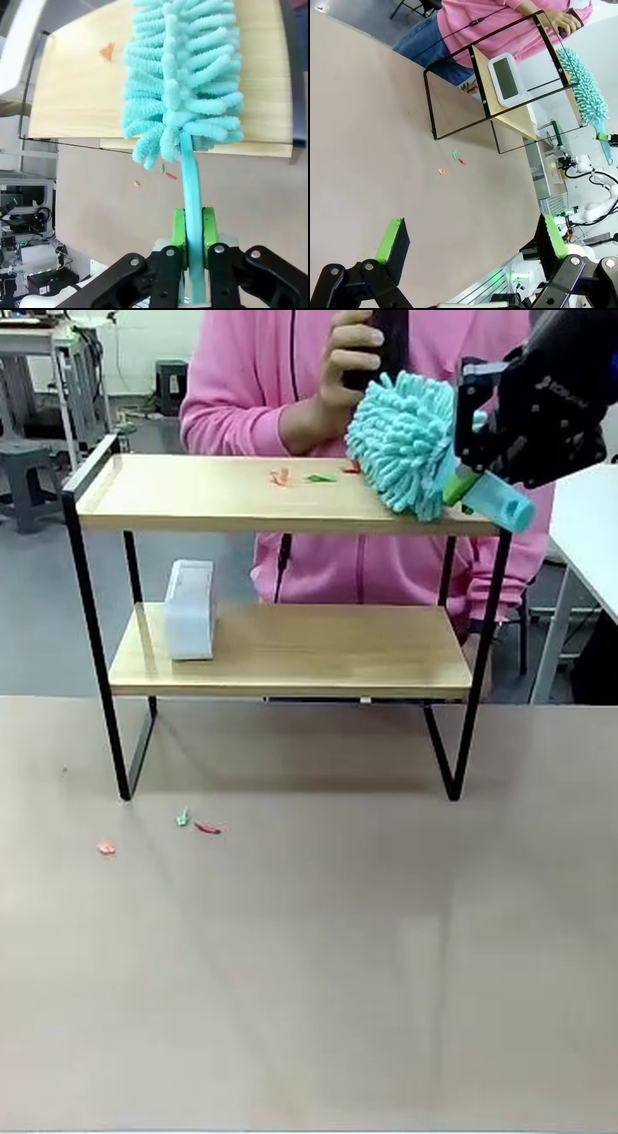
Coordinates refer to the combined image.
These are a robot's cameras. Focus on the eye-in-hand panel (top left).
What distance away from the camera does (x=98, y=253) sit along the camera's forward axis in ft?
2.28

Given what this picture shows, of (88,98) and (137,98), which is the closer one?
(137,98)

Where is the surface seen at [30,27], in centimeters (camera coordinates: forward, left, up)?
(119.9, 79.2, 80.7)

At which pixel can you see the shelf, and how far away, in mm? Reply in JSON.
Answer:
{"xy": [71, 95], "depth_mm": 281}

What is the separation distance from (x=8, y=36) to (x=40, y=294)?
6.991 feet

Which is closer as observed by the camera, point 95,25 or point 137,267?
point 137,267

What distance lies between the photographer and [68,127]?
0.28 metres

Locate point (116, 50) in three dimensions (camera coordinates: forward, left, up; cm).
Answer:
(24.1, 4.2, 11.5)

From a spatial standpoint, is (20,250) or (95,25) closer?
(95,25)

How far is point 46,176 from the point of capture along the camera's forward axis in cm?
224.4

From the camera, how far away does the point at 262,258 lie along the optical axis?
9.1 cm

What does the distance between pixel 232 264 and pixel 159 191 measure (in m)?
0.49

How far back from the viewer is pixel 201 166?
530mm

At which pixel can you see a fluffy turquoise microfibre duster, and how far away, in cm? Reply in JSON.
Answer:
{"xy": [181, 77], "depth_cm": 13.2}

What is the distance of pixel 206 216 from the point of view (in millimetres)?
132

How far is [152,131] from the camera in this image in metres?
0.15

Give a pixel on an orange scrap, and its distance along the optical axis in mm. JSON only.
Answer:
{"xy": [106, 51], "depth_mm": 251}

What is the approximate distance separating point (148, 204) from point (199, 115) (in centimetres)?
49.3

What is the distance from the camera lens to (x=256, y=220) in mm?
450

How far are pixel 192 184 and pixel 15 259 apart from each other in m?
2.19
